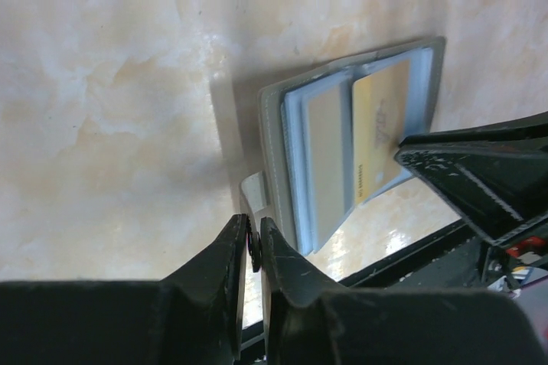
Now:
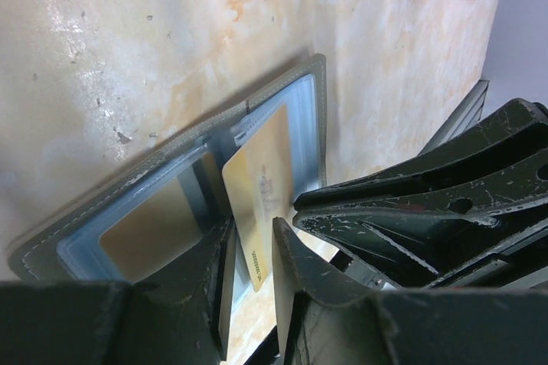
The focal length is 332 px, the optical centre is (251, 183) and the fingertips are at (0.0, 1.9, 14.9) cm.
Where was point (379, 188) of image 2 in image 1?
[478, 136]
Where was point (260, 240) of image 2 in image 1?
[368, 162]
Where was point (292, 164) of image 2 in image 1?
[406, 109]
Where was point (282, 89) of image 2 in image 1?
[405, 51]
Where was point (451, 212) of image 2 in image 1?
[541, 152]
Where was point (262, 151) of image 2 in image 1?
[383, 87]
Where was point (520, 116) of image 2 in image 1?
out of view
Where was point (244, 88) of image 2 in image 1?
[376, 46]
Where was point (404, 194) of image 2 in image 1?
[500, 140]
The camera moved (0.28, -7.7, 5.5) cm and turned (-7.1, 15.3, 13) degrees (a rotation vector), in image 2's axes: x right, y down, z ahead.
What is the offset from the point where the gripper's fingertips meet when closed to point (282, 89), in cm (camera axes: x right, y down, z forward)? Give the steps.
In image 1: (405, 51)
Lens distortion: small
Corrected for the turn = (405, 51) rotated by (7.1, -15.3, -13) degrees = (277, -9)
Parallax in y = -9 - 89 = -98 px
Pixels from centre = -9 - 183 = -192 px
Depth = (focal length * move down - pixels from centre * move ahead) / parallax = (332 * (-7.7) - (-192) * 5.5) / (-98) = (-2556.4 - (-1056)) / (-98) = -1500.4 / (-98) = 15.3 cm
Right of the camera = (x - centre x) * depth / focal length = (282 - 251) * 15.3 / 332 = 1.4 cm
Down from the camera = (y - centre y) * depth / focal length = (89 - 183) * 15.3 / 332 = -4.3 cm
From the fingertips = (right, down, depth) - fingertips = (1.4, -4.3, 15.3) - (0.0, 1.9, 14.9) = (1.4, -6.2, 0.4) cm
Between the fingers? no
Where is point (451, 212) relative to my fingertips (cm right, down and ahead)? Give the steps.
In image 1: (541, 152)
Lens distortion: small
Corrected for the turn = (541, 152) rotated by (7.1, -15.3, -13) degrees = (402, 71)
Parallax in y = 71 - 212 = -141 px
Pixels from centre = 71 - 183 = -112 px
Depth = (focal length * move down - pixels from centre * move ahead) / parallax = (332 * (-7.7) - (-112) * 5.5) / (-141) = (-2556.4 - (-616)) / (-141) = -1940.4 / (-141) = 13.8 cm
Right of the camera = (x - centre x) * depth / focal length = (451 - 251) * 13.8 / 332 = 8.3 cm
Down from the camera = (y - centre y) * depth / focal length = (212 - 183) * 13.8 / 332 = 1.2 cm
From the fingertips = (right, down, depth) - fingertips = (8.3, 1.2, 13.8) - (0.0, 1.9, 14.9) = (8.3, -0.7, -1.1) cm
Between the fingers? no
